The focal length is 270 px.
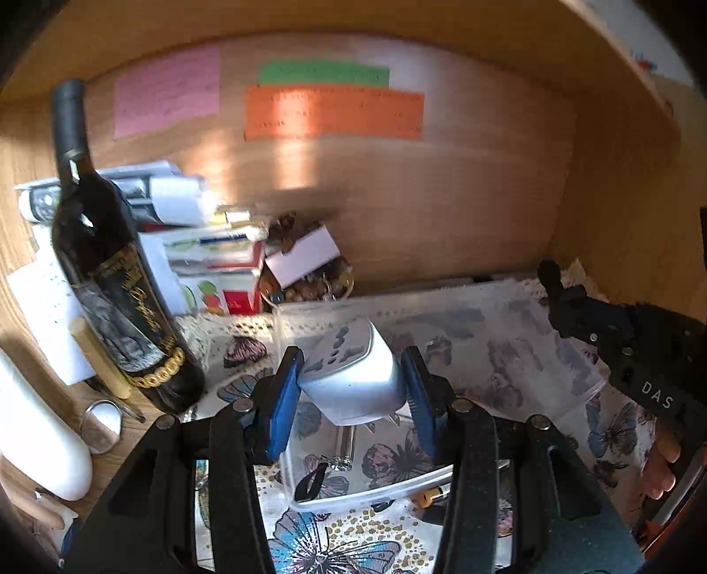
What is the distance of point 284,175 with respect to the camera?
288 millimetres

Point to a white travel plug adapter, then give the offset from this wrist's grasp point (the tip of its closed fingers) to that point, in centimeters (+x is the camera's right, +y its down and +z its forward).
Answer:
(348, 375), offset (-0.2, -0.2, -3.6)

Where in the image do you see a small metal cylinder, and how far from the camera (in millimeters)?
(342, 446), 188 millimeters

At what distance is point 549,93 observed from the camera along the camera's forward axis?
259mm

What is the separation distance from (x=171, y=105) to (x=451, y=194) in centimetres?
37.5

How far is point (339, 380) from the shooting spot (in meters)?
0.10

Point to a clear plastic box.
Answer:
[574, 389]

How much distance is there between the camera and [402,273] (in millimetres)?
401

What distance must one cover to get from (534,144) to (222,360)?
1.693 feet

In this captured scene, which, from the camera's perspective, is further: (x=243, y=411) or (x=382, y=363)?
(x=382, y=363)

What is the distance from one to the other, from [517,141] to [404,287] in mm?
287

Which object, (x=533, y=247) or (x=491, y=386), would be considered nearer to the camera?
(x=491, y=386)

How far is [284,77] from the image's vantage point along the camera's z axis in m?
0.22

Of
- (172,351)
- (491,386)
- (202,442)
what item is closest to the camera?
(202,442)

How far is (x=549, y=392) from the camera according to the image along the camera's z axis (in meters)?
0.22

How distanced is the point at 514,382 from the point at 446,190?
257 mm

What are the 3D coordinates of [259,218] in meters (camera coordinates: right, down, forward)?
(-0.097, -0.069, 0.261)

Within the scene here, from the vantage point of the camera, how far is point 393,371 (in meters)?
0.10

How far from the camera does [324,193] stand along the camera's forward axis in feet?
1.02

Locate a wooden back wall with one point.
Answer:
[442,198]

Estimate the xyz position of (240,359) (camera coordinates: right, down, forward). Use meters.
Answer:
(-0.113, 0.073, 0.246)

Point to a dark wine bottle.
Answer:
(119, 282)
